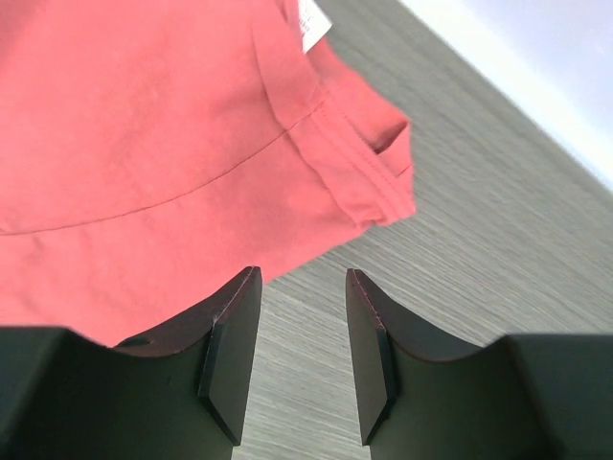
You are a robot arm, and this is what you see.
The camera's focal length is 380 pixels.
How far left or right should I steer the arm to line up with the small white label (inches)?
0.3 in right
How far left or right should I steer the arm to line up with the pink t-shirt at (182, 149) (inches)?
2.7 in left
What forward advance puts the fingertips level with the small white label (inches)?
~6.0 in
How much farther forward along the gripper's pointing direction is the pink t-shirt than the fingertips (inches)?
~3.5 in
